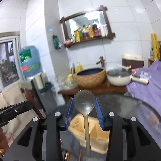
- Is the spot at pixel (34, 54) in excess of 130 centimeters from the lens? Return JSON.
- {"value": false}
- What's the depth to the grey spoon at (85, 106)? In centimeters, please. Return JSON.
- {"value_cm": 11.7}
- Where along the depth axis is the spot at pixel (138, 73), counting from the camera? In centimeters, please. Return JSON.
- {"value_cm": 59.4}
